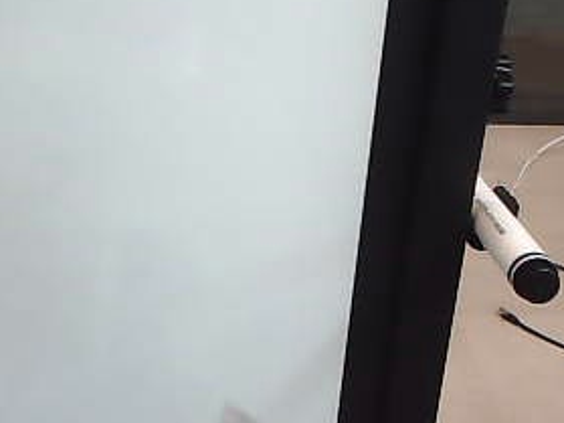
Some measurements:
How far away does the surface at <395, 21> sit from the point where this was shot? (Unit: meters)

Maybe 0.298 meters.

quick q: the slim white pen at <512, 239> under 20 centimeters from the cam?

no

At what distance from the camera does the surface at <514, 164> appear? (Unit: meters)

Maybe 2.343 meters.

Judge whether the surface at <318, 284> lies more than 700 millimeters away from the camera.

no

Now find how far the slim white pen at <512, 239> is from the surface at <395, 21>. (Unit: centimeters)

It's about 8.2 centimeters.

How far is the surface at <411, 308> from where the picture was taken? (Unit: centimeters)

About 34.3 centimeters from the camera.

